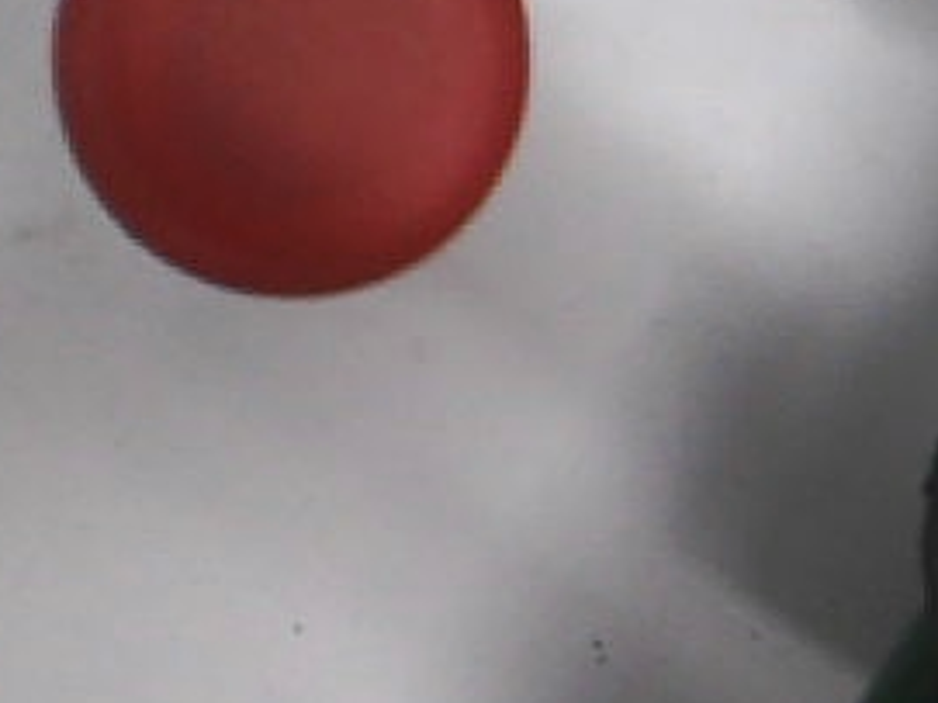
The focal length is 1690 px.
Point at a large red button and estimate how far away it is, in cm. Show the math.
Location: (289, 32)
Edge pixels: (53, 58), (527, 58)
Size in the image = 527 - 53 = 474 px
Real size ≈ 3.8 cm
Distance = focal length · real size / size in the image = 1690 · 3.8 / 474 = 13.5 cm
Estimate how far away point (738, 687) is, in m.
0.239
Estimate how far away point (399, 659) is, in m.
0.228
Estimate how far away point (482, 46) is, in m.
0.138
